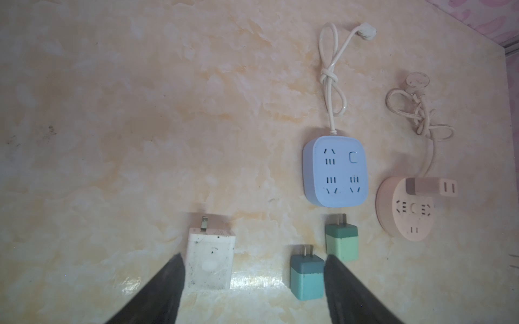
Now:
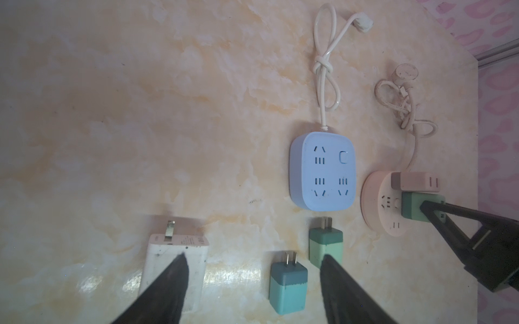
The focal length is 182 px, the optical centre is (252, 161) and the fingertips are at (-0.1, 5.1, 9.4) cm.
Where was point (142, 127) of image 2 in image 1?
[180, 143]
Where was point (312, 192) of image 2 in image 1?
[324, 190]
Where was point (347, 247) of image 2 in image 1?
[365, 243]
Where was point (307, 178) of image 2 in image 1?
[319, 178]
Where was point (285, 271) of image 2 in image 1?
[303, 261]
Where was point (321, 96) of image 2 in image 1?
[329, 104]
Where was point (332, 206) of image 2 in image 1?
[345, 203]
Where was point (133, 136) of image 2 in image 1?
[174, 150]
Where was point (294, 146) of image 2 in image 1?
[306, 150]
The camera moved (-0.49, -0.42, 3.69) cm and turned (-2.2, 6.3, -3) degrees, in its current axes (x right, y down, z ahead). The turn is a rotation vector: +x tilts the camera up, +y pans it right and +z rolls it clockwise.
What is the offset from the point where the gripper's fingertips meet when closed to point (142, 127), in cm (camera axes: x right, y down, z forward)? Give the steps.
Same point in image 1: (180, 143)
Lens distortion: small
With the camera's turn undone = (180, 143) rotated by (2.2, -6.3, 3) degrees = (157, 130)
Parallax in x = 157 - 142 = 15 px
Pixels from centre = 157 - 252 = -95 px
Depth = (focal length * move right - pixels from centre * move ahead) / parallax = (182 * (-0.49) - (-95) * 3.69) / 15 = (-89.18 - (-350.55)) / 15 = 261.37 / 15 = 17.4 cm
Right of the camera: about -10.5 cm
Down from the camera: about -3.1 cm
From the fingertips = (right, down, depth) - fingertips = (-10.5, -3.1, 17.4) - (-0.1, 5.1, 9.4) = (-10.4, -8.2, 8.0) cm
Would the fingertips close on that exact spot? no
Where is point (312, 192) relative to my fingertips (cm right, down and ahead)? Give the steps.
Same point in image 1: (324, 190)
Lens distortion: small
With the camera's turn undone = (324, 190) rotated by (2.2, -6.3, 3) degrees = (300, 185)
Parallax in x = 300 - 312 = -12 px
Pixels from centre = 300 - 252 = 48 px
Depth = (focal length * move right - pixels from centre * move ahead) / parallax = (182 * (-0.49) - 48 * 3.69) / (-12) = (-89.18 - 177.12) / (-12) = -266.3 / (-12) = 22.2 cm
Right of the camera: about 7.3 cm
Down from the camera: about 3.6 cm
From the fingertips = (right, down, depth) - fingertips = (7.3, 3.6, 22.2) - (-0.1, 5.1, 9.4) = (7.4, -1.5, 12.8) cm
Would the fingertips close on that exact spot? no
